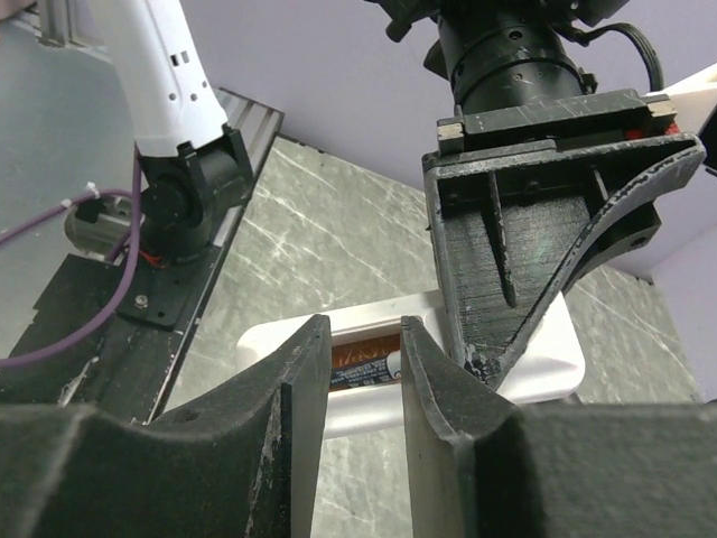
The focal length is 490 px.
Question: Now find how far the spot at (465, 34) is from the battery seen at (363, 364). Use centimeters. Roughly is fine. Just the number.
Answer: 16

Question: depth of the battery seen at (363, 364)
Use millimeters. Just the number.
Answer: 183

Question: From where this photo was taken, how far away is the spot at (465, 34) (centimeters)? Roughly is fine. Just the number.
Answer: 23

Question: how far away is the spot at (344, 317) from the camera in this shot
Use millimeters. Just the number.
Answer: 193

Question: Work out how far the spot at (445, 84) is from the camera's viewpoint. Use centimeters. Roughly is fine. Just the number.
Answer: 65

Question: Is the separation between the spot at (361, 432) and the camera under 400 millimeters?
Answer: Yes

